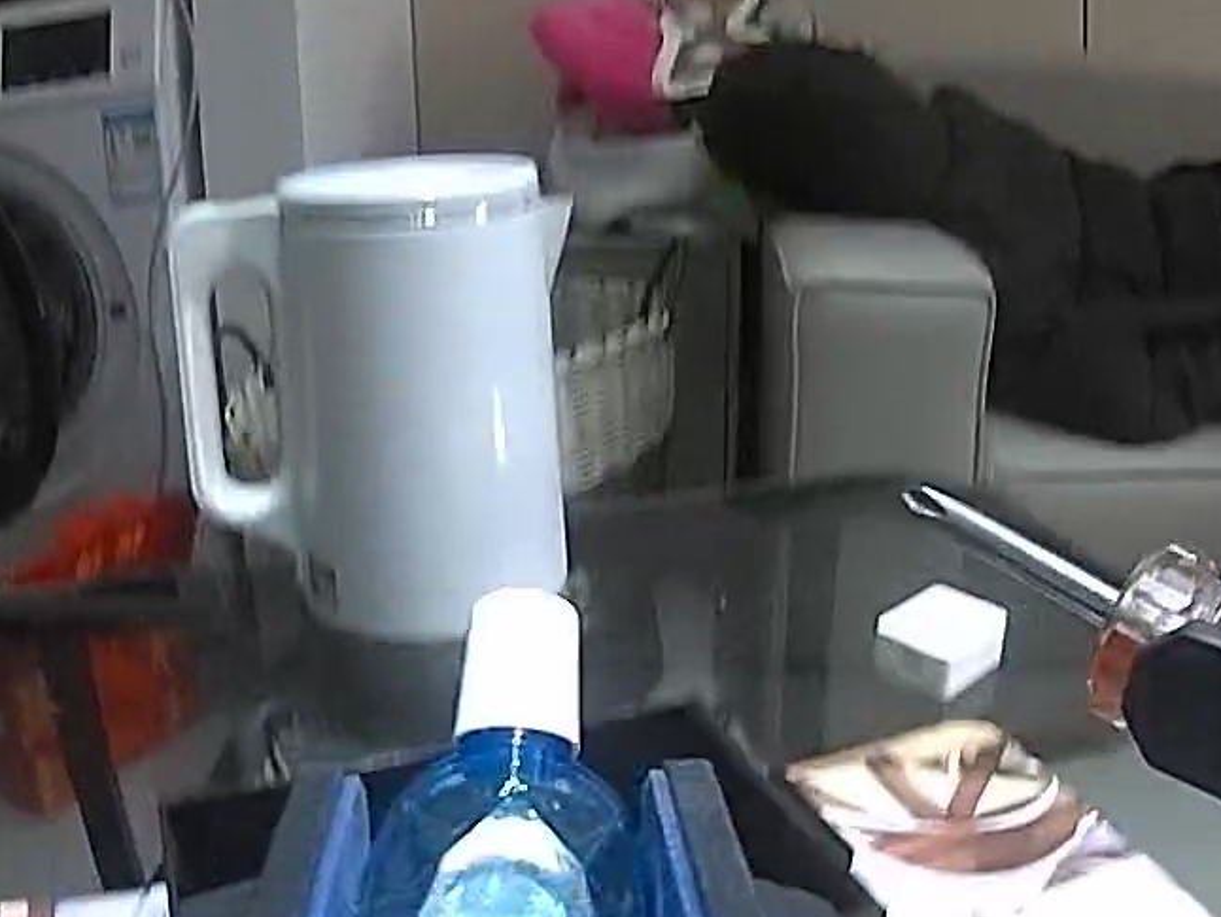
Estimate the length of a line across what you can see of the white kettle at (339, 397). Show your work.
Physical size ~ 18.5 cm
Edges: (182, 397), (554, 397)
Size in pixels = 554 - 182 = 372 px
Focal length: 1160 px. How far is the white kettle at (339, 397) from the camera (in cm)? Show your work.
Distance = focal length * physical size / size in pixels = 1160 * 18.5 / 372 = 57.7 cm
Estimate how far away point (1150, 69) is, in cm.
147.9
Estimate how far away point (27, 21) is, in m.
1.19
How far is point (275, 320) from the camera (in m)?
0.56
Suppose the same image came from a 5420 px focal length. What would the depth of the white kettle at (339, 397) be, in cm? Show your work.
Distance = focal length * physical size / size in pixels = 5420 * 18.5 / 372 = 269.5 cm
